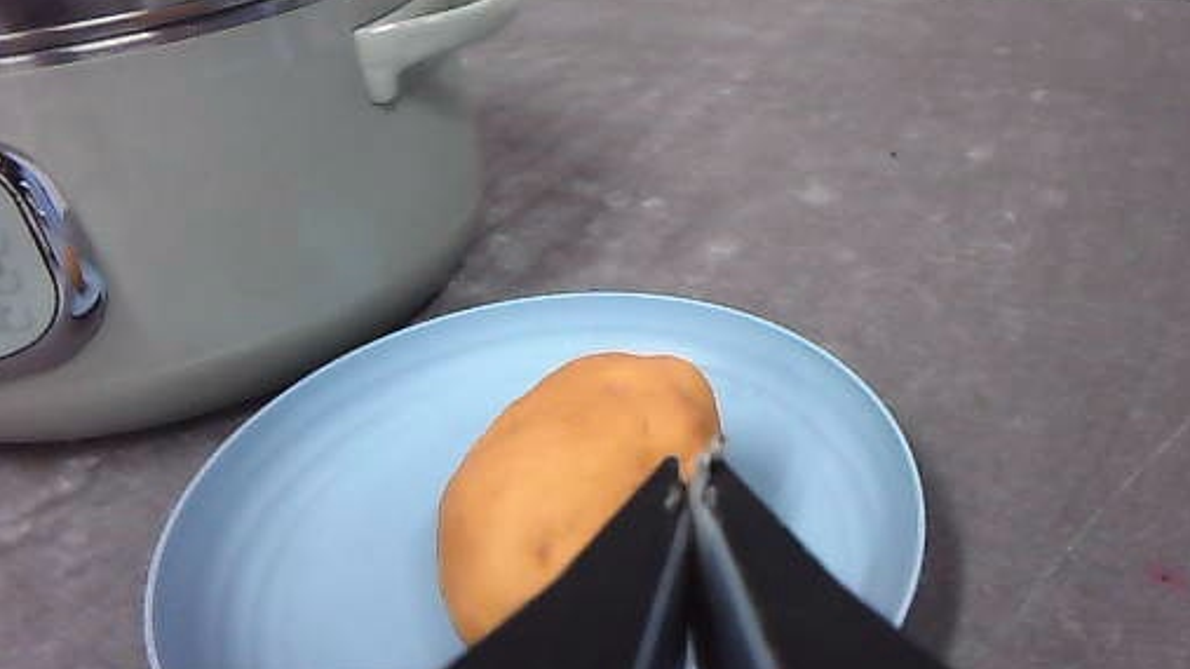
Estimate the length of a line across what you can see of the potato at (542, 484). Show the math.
Physical size: about 8.1 cm
Opposite edges: (439, 566), (694, 366)
Size in the image = sqrt((694 - 439)^2 + (566 - 366)^2) = 324 px
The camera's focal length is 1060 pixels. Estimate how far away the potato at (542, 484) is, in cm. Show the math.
Distance = focal length * physical size / size in the image = 1060 * 8.1 / 324 = 26.5 cm
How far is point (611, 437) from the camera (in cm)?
25.0
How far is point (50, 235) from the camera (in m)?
0.289
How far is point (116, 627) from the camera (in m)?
0.285
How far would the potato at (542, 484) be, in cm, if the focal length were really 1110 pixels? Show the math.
Distance = focal length * physical size / size in the image = 1110 * 8.1 / 324 = 27.8 cm
